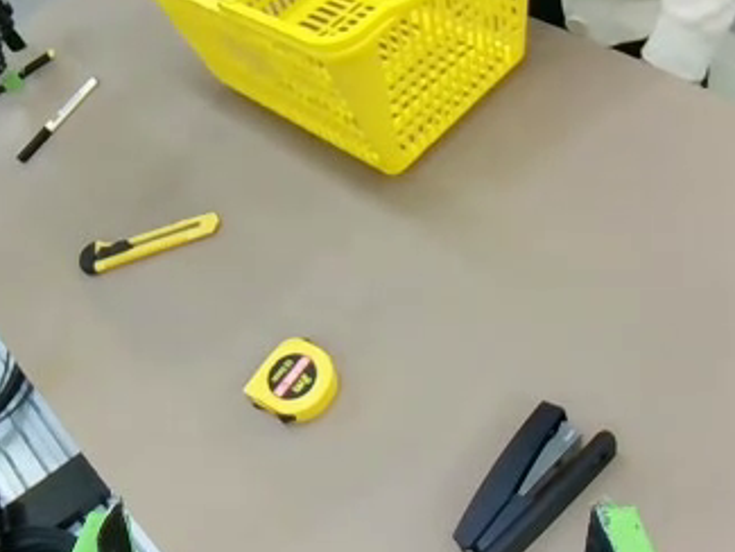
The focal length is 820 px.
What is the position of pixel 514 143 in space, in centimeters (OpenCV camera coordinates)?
(12.9, -11.6, 70.5)

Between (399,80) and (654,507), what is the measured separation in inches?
14.38

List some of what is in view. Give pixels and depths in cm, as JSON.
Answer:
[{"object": "stapler", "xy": [532, 489], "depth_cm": 50.3}]

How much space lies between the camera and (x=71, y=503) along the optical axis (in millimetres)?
769

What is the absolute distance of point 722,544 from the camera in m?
0.47

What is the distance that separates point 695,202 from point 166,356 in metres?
0.45

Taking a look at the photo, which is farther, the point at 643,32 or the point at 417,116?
the point at 643,32

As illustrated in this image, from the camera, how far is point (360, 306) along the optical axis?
653 millimetres

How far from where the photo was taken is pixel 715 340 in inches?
21.79

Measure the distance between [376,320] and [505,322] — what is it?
101 millimetres

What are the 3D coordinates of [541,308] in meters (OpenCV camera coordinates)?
(0.131, 0.025, 0.607)

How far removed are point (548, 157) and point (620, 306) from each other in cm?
16.1

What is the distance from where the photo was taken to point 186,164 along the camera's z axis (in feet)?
2.64

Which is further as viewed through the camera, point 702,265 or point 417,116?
point 417,116

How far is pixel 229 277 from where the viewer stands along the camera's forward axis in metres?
0.71

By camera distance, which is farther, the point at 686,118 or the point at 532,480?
the point at 686,118

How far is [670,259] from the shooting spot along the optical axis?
0.60 meters

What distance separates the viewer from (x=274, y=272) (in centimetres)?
69.6
